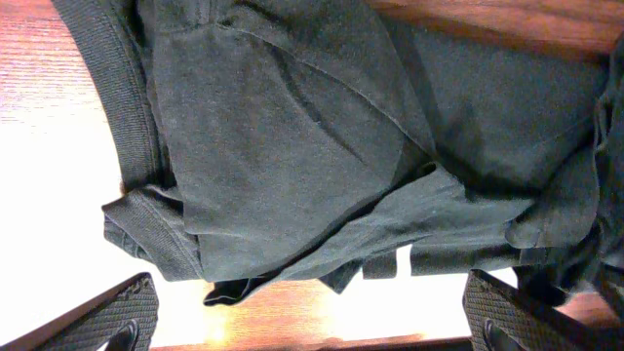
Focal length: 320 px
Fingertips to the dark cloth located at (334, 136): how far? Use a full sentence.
Measured from the fingertips, the dark cloth located at (334, 136) is 7.7 centimeters away.
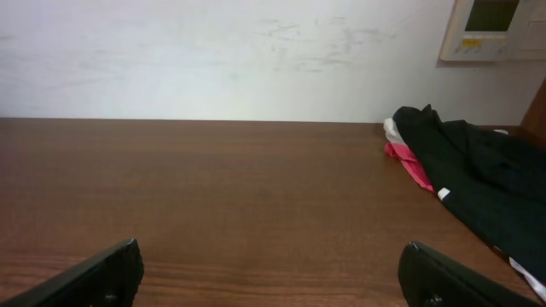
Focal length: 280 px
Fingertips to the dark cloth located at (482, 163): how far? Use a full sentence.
Measured from the fingertips, the dark cloth located at (482, 163) is 44.4 centimeters away.
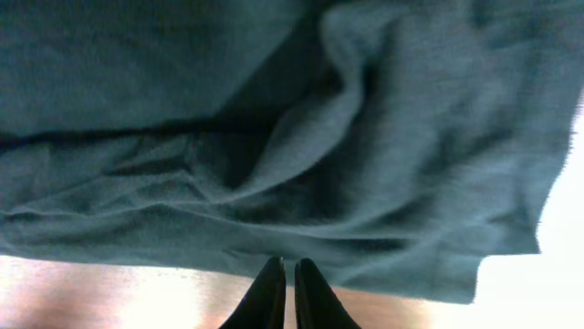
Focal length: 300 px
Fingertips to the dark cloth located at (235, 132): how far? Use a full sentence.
Measured from the fingertips, the dark cloth located at (235, 132) is 9.2 centimeters away.
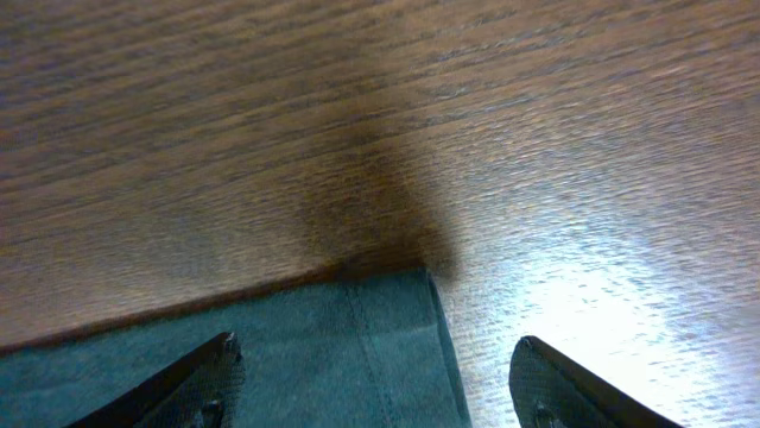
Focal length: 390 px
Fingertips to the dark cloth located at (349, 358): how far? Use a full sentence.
Measured from the fingertips, the dark cloth located at (349, 358) is 2.9 centimeters away.
